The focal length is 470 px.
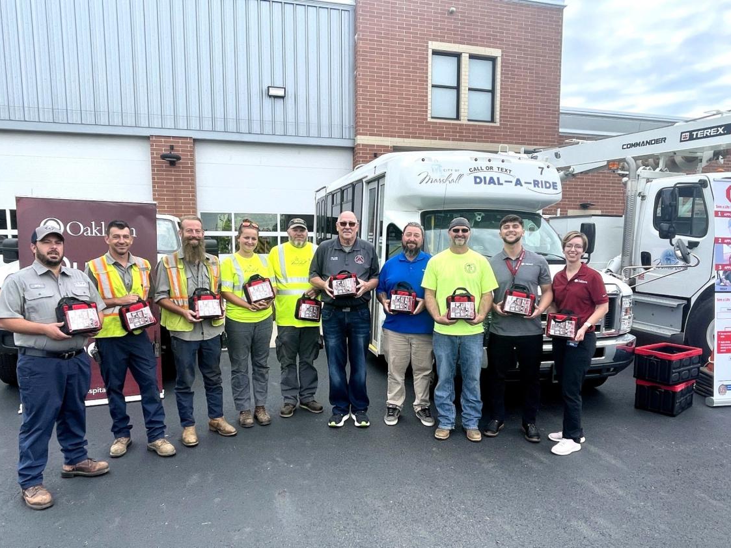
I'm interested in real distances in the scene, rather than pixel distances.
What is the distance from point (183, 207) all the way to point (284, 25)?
5051 millimetres

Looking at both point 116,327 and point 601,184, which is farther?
point 601,184

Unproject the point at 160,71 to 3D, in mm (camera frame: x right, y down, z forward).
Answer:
(-4781, -4733, 11158)

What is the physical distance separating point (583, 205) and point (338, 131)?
7130 millimetres

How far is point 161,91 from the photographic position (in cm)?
1120

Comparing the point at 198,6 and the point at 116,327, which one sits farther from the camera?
the point at 198,6

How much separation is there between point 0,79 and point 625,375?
44.6 ft

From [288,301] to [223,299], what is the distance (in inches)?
24.1

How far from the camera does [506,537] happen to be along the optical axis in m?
2.84

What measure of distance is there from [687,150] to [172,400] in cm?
796

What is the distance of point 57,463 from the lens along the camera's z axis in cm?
382

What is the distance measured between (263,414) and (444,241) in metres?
2.66

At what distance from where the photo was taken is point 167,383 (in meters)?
5.87

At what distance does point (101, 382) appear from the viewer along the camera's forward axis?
511cm

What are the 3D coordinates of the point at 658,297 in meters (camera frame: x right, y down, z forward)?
(4.42, 0.36, 7.03)

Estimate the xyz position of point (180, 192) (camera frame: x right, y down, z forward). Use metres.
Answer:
(-4.40, -1.95, 11.38)

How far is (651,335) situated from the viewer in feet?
25.5

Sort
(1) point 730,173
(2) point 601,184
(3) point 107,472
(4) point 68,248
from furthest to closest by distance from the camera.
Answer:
(2) point 601,184
(1) point 730,173
(4) point 68,248
(3) point 107,472

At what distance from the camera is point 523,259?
13.8ft

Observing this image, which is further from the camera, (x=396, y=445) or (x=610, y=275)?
(x=610, y=275)

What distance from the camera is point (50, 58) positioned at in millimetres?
10715

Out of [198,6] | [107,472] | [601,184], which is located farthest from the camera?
[601,184]

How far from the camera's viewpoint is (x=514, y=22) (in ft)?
40.6
